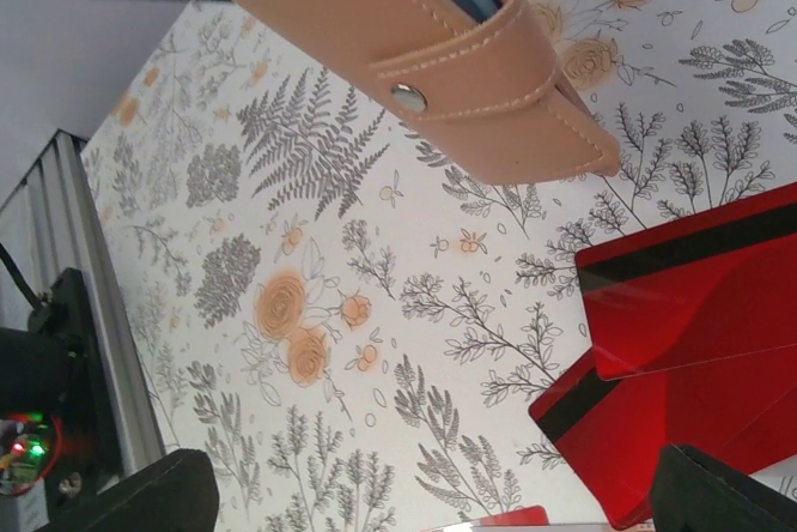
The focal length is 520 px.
From the camera's view, which side of the metal stud near (409, 98) faces away from the red card near (734, 282), left or right, so a sideways reach there won't hit the red card near (734, 282)?
A: left B: right

A

Which half of the picture would contain the red card near (734, 282), left or right, after a flip that keeps the left and right edges where they are?
A: right B: left

A

